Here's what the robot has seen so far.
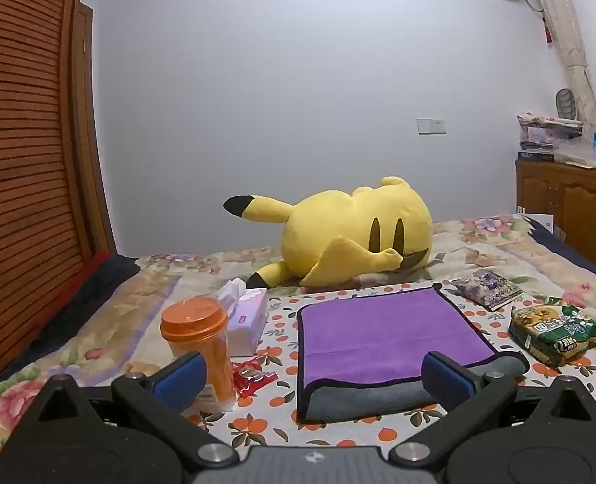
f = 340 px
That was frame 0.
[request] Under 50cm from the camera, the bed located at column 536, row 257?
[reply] no
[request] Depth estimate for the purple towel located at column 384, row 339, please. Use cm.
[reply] I'd say 51.2cm.
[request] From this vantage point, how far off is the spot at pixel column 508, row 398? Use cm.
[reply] Approximately 7.2cm.
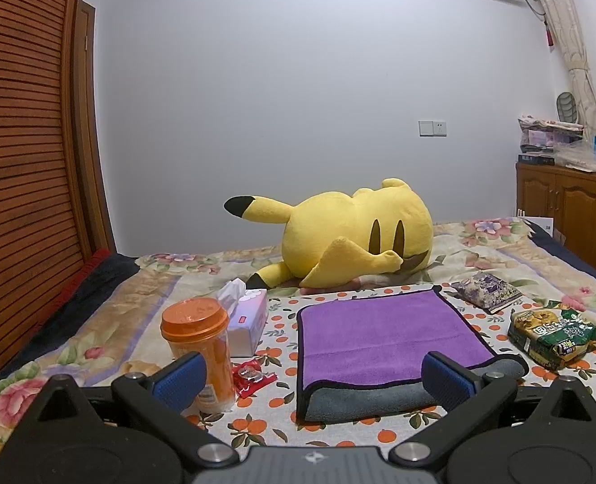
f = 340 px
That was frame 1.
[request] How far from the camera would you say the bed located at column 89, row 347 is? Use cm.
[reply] It's about 55.3cm away.
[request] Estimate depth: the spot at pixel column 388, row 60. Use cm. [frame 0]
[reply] About 171.8cm.
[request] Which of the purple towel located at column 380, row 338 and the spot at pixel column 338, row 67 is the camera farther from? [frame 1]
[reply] The spot at pixel column 338, row 67, I'd say.
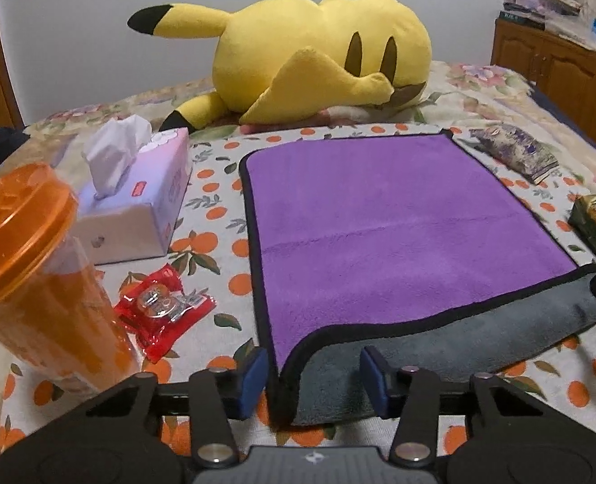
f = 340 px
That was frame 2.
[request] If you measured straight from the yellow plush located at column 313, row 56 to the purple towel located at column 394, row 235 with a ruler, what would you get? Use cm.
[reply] approx 28.8cm
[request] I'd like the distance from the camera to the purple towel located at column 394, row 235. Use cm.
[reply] Close to 27.8cm.
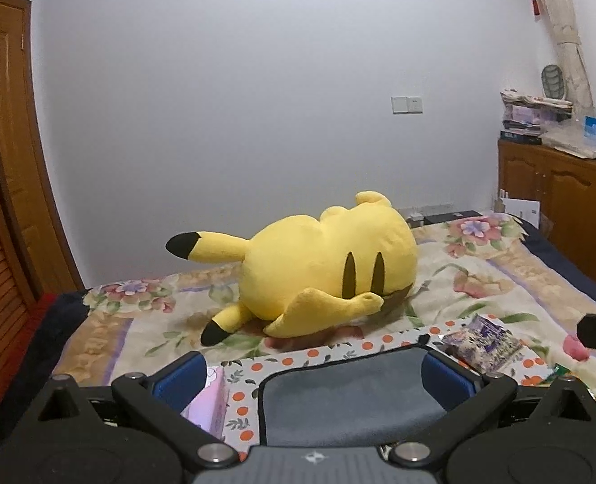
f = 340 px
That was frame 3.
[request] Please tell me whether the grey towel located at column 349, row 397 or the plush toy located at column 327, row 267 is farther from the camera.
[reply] I'd go with the plush toy.
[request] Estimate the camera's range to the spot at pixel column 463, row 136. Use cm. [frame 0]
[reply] Roughly 181.3cm from the viewpoint.
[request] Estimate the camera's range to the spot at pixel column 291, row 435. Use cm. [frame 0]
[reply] The camera is 33.8cm from the spot at pixel column 291, row 435.
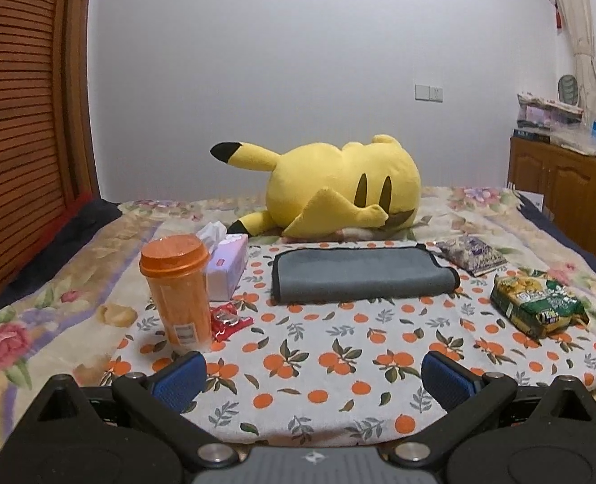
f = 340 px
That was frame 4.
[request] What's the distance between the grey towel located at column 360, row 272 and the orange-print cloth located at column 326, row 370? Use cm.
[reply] My estimate is 22.8cm.
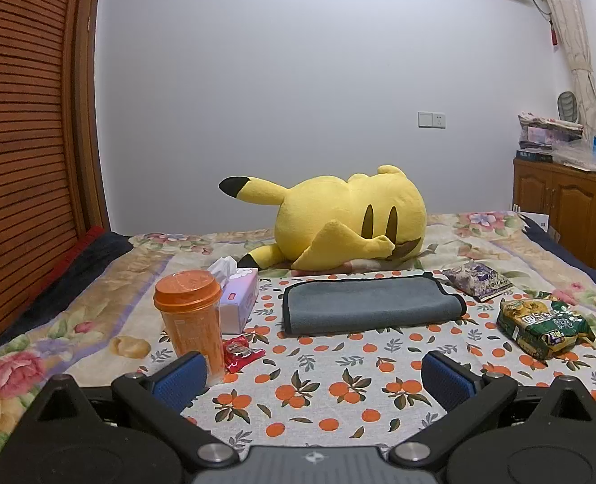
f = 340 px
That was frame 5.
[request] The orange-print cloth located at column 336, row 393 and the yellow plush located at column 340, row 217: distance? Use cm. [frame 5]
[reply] I get 49.9cm.
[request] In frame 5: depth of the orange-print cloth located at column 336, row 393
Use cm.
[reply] Depth: 37.5cm.
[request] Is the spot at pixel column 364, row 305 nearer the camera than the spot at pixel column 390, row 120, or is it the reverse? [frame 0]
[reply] The spot at pixel column 364, row 305, I think.
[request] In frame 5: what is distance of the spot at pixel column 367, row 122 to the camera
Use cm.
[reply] That's 181.9cm.
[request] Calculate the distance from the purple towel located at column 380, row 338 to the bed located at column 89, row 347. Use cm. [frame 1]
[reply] Looks like 56.3cm.
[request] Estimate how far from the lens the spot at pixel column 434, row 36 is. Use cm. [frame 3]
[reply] Close to 150.2cm.
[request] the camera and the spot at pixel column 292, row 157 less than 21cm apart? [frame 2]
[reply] no
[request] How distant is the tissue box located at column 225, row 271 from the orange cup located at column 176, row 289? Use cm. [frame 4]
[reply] About 15.5cm apart.
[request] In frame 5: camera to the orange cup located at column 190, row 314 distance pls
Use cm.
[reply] 35.6cm, roughly.
